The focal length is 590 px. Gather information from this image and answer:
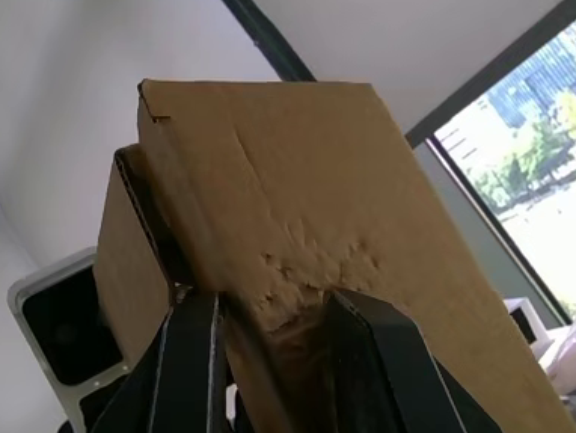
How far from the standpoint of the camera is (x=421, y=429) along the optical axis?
65 mm

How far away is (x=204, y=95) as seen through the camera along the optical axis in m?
0.12

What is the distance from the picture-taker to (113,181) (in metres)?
0.12

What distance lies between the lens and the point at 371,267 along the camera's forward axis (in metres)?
0.12

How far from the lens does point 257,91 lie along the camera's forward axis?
0.13 meters

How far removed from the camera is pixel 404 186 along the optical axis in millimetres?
137

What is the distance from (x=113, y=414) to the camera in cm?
6.7

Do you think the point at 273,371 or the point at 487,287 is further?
the point at 487,287

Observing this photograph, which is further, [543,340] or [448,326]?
[543,340]

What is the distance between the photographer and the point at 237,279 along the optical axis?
0.10 meters

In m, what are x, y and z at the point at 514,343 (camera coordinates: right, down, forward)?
(0.048, 0.027, 0.127)

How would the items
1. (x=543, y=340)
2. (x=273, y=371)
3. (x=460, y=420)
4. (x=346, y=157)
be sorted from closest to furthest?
(x=460, y=420) < (x=273, y=371) < (x=346, y=157) < (x=543, y=340)

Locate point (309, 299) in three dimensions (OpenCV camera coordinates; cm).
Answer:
(0.4, 1.5, 10.5)

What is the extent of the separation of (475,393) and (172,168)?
7.2 cm

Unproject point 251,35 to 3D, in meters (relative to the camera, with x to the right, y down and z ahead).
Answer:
(-0.072, -0.344, 1.156)

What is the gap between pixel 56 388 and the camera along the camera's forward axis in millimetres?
203

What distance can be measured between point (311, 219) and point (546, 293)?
2.879 ft

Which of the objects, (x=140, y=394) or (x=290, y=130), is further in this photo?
(x=290, y=130)

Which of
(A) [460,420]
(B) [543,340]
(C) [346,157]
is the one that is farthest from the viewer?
(B) [543,340]

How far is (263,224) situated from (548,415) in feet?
0.23

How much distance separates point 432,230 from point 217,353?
0.232 feet

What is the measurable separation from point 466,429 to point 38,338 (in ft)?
0.58
